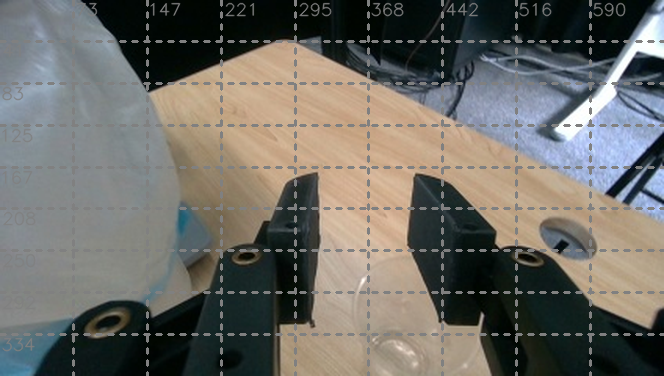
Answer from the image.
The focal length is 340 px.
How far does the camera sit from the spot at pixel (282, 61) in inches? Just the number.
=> 22.9
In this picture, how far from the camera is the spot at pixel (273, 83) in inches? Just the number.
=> 21.0
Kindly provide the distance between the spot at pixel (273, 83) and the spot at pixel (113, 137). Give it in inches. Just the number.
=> 16.1
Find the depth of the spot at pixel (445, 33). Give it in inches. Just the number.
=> 55.9
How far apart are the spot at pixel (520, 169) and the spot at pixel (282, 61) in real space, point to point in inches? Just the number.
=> 16.0
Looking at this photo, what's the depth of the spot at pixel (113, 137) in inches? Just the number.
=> 5.8
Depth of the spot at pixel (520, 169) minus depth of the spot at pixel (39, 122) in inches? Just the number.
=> 10.8
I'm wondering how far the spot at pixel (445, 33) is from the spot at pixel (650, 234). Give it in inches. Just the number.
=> 51.3
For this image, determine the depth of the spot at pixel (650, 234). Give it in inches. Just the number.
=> 12.9
